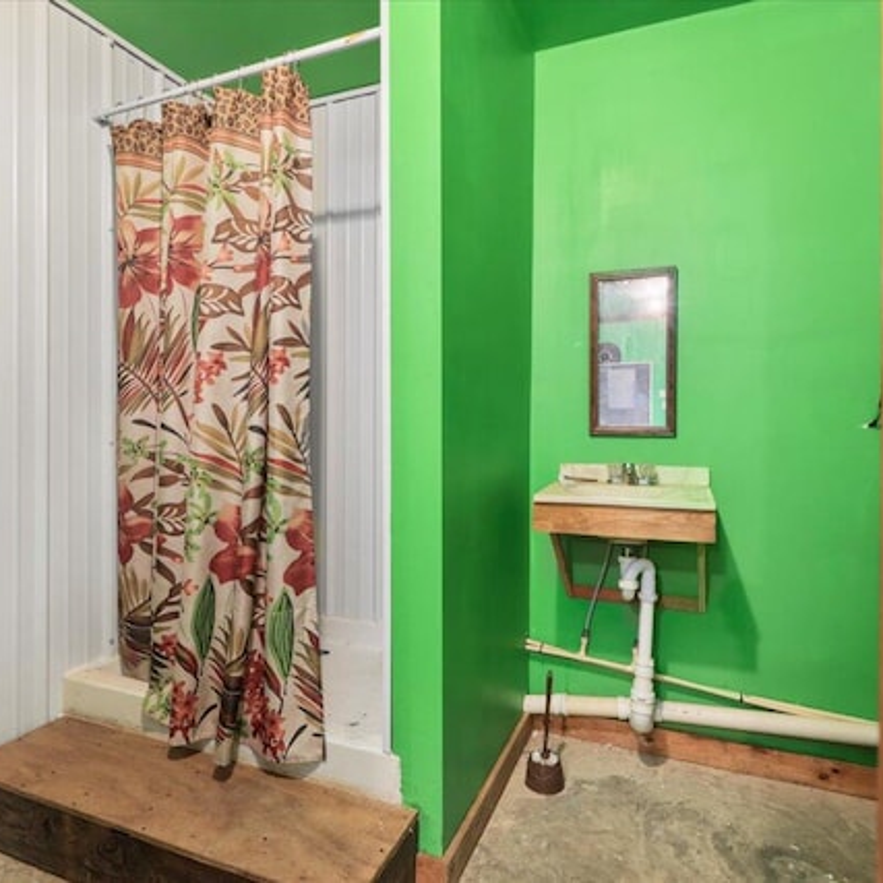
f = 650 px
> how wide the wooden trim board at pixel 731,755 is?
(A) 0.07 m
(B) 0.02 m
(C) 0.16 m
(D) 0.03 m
(A)
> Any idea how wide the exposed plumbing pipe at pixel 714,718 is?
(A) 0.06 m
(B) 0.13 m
(A)
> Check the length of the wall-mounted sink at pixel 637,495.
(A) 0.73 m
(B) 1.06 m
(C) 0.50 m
(C)
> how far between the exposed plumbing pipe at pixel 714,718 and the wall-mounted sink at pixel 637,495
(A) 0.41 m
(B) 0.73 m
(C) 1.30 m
(B)
